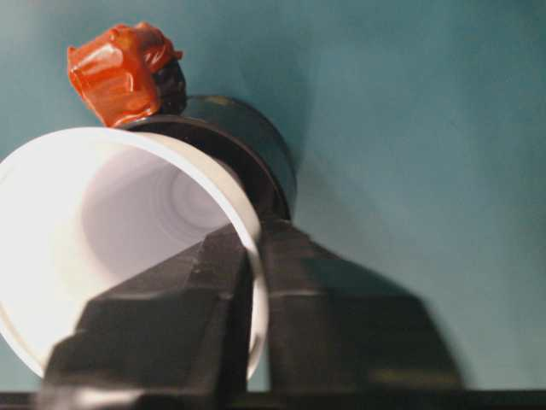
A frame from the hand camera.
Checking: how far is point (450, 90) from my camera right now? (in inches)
8.3 in.
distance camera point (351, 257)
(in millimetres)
238 mm.
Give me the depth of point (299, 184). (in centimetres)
22.8 cm.
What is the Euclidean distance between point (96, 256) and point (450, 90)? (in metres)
0.147 m.
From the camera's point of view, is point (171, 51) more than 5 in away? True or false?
True.
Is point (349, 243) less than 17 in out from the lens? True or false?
True.
